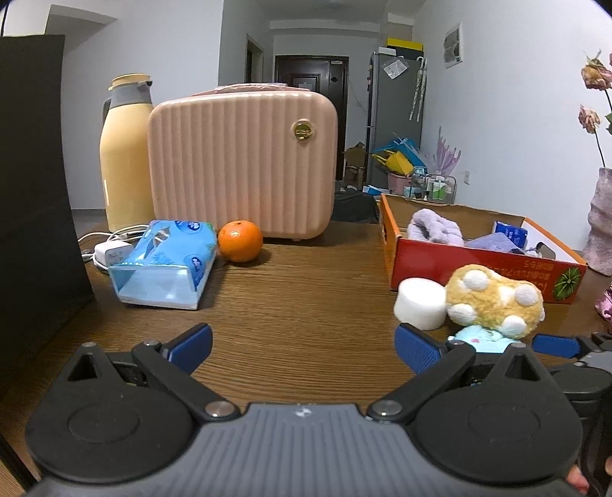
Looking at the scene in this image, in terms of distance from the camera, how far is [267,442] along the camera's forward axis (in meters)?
0.048

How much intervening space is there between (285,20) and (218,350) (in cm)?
484.5

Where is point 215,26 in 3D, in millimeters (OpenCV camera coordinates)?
(-830, -2128, 1924)

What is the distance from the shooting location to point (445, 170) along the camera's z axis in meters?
2.031

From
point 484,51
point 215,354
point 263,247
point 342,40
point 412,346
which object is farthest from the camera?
point 342,40

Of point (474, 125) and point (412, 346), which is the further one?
point (474, 125)

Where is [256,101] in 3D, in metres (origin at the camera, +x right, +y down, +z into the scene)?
(-0.067, -0.217, 0.360)

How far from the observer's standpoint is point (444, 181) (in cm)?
179.0

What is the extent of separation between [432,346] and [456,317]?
0.510ft

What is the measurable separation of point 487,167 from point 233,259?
1.628 metres

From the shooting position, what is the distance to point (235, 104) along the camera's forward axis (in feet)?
1.187

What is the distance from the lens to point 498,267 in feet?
0.982

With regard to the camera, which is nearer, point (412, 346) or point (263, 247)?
point (412, 346)

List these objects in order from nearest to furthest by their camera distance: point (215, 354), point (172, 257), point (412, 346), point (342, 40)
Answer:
point (412, 346) < point (215, 354) < point (172, 257) < point (342, 40)

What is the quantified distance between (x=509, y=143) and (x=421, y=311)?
1418mm

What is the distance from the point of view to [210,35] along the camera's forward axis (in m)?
1.966

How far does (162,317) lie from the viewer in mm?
277

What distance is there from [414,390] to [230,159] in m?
0.401

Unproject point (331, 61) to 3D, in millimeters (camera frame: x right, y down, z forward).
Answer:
(435, -3091, 3804)

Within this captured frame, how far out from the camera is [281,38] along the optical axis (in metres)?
3.636

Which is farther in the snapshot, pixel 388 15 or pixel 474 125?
pixel 388 15

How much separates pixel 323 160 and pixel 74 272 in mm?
362

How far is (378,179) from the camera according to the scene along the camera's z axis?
2860 millimetres
